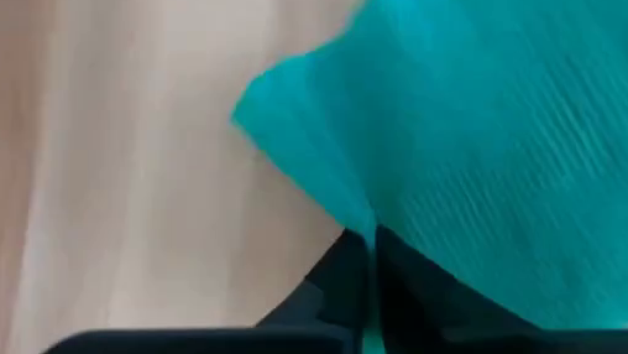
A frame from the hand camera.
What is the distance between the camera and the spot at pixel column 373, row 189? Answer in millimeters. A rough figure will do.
110mm.
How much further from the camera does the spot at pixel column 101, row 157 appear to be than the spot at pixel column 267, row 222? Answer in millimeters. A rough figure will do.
21mm.
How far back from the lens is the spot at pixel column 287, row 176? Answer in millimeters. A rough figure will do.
119mm.
